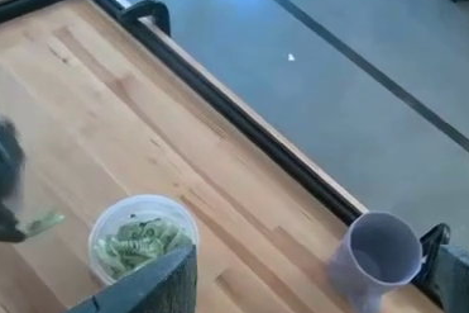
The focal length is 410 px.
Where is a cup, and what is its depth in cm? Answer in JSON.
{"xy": [377, 251], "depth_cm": 50.7}
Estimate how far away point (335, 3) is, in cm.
224.7
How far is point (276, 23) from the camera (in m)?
2.058
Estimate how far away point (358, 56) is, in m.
2.067
